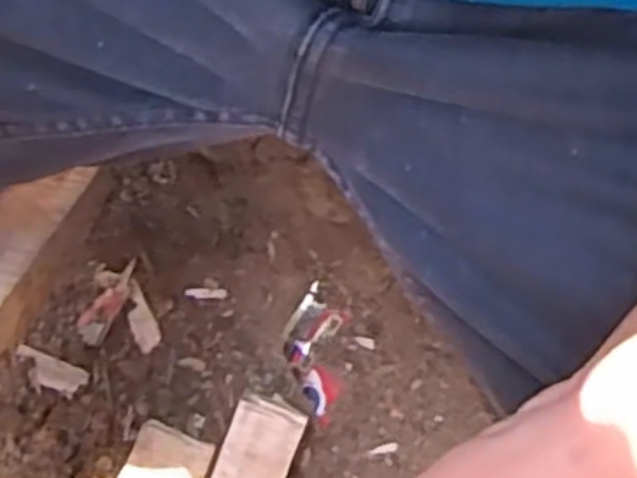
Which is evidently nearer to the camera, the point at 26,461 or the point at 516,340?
the point at 516,340

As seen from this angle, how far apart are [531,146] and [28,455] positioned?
395 millimetres

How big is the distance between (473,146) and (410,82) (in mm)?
34

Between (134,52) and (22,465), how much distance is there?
33.1 cm

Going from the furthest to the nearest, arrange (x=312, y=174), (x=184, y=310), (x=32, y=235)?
(x=184, y=310) > (x=312, y=174) > (x=32, y=235)

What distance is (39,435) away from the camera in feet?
1.892

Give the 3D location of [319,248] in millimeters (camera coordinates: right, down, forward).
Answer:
(1, 5, 543)

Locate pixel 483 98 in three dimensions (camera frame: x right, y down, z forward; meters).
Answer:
(0.054, -0.046, 0.300)

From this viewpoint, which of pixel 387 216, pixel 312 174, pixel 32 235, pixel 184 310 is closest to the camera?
pixel 387 216

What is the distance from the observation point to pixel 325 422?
0.556m

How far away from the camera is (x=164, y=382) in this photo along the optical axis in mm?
581

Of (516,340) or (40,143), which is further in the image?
(40,143)

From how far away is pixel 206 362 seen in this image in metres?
0.582

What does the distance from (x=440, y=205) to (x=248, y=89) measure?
0.083 m

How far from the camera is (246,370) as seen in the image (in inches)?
22.74

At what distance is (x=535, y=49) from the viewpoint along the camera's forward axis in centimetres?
29.8

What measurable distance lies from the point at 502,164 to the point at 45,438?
373mm

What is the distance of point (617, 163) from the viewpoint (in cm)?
30.3

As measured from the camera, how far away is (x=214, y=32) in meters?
0.323

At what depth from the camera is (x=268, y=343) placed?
0.569 meters

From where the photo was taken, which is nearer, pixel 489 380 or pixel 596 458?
pixel 596 458

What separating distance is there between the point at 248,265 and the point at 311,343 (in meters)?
0.063

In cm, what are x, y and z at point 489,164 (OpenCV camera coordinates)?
(5.9, -2.5, 31.7)
